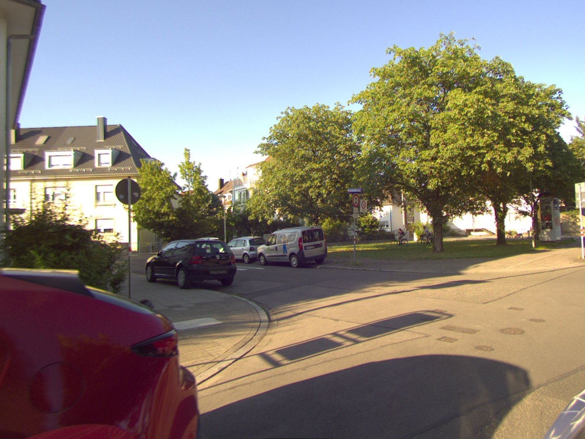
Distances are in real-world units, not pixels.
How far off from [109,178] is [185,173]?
8137 millimetres

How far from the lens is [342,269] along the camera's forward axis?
14.1m

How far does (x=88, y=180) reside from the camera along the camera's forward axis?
35.0 meters

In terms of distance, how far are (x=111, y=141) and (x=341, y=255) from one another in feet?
98.5

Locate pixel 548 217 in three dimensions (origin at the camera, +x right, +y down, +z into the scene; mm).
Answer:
(20995, -132, 29711)

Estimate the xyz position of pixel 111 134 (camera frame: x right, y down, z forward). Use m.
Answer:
(-19.45, -8.83, 38.92)

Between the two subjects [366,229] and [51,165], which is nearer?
[51,165]

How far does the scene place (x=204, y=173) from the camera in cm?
3302

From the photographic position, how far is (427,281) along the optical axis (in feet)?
33.1

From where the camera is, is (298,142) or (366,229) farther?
(366,229)

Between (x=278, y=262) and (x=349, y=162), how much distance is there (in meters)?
10.2

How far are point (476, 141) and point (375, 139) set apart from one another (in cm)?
518

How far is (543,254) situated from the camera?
17032mm

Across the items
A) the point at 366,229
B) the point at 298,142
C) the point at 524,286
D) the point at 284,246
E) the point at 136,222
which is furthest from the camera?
the point at 366,229

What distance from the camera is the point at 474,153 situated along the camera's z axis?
54.3ft

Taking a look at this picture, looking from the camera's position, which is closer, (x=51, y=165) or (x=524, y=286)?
(x=524, y=286)

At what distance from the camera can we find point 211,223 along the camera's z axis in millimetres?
32630

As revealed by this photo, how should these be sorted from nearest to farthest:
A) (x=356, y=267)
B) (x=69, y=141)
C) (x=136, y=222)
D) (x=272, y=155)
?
(x=356, y=267)
(x=272, y=155)
(x=136, y=222)
(x=69, y=141)

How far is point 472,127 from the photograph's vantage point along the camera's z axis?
614 inches

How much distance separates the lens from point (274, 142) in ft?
81.7

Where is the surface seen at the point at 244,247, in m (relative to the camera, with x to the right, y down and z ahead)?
(-2.85, 1.57, 21.43)

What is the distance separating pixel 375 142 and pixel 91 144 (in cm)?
3123

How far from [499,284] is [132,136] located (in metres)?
41.7
